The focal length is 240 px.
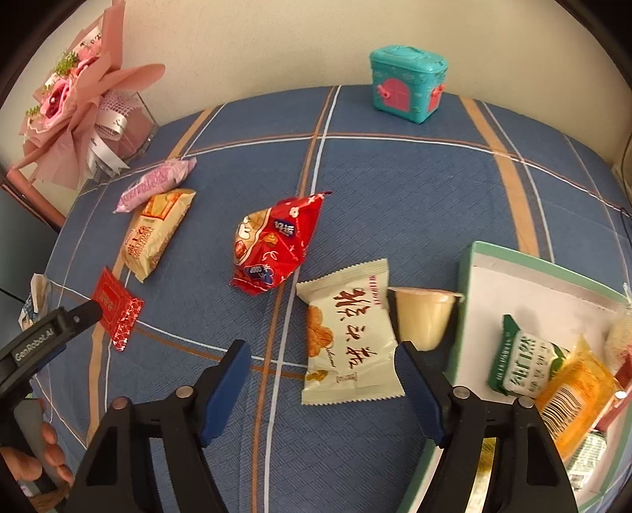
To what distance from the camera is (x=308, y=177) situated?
8.30 inches

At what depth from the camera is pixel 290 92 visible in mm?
293

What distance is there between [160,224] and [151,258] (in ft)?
0.110

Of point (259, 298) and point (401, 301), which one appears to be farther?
point (259, 298)

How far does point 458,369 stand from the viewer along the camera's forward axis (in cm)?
11.2

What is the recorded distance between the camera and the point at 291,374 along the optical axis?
154 millimetres

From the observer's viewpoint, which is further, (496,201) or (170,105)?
(170,105)

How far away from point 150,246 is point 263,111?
23.9 cm

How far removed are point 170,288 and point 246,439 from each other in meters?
0.146

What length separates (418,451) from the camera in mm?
121

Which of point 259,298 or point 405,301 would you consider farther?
point 259,298

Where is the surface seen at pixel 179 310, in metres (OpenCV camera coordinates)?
(-0.121, 0.028, 0.184)

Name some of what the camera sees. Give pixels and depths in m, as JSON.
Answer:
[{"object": "white packet", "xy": [350, 336], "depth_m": 0.141}, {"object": "box", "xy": [468, 276], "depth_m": 0.129}]

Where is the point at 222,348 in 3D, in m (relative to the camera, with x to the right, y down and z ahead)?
(-0.073, 0.053, 0.167)

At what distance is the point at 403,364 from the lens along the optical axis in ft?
0.318

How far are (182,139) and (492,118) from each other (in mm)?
472

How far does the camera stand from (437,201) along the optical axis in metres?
0.183

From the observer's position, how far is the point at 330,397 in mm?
135
